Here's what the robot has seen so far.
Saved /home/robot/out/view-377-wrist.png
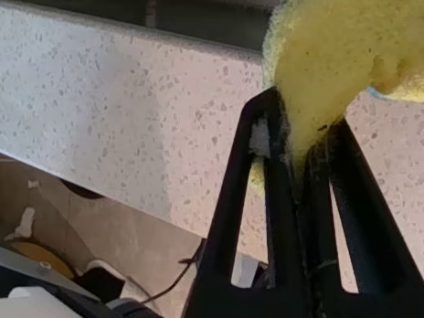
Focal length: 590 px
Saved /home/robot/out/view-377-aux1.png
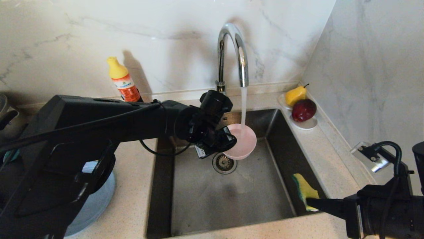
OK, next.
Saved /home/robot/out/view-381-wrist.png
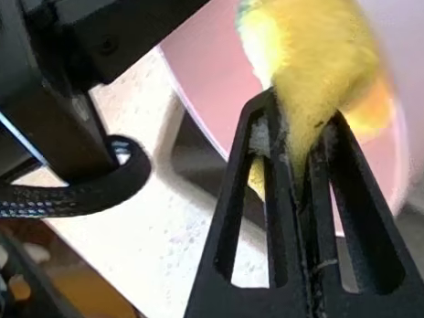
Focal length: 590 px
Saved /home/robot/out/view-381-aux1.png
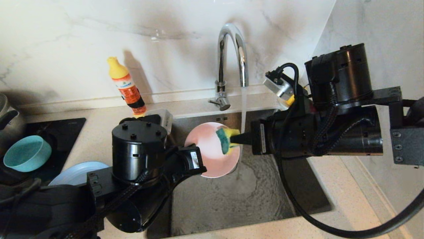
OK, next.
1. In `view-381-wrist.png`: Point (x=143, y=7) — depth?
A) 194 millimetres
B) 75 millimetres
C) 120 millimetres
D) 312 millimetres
A
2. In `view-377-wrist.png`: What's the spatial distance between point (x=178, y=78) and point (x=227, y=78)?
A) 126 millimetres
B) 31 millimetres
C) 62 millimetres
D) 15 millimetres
B
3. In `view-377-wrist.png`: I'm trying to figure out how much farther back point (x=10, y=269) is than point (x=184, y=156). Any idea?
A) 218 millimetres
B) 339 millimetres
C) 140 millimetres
C
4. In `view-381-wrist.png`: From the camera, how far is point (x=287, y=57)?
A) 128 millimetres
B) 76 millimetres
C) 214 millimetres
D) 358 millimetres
A
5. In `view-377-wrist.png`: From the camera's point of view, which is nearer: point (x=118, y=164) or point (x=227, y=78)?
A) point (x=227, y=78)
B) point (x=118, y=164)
A
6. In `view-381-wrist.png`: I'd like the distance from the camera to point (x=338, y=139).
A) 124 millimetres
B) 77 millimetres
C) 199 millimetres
A
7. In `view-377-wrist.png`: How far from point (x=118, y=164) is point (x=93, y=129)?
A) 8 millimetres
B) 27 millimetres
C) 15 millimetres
B
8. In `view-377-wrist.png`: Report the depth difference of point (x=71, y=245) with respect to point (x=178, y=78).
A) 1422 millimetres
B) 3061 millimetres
A
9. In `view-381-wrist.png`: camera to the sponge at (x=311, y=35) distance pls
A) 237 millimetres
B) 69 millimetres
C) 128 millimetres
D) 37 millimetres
C
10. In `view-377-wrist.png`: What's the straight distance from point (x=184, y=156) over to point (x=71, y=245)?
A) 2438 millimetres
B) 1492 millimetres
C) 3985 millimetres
B
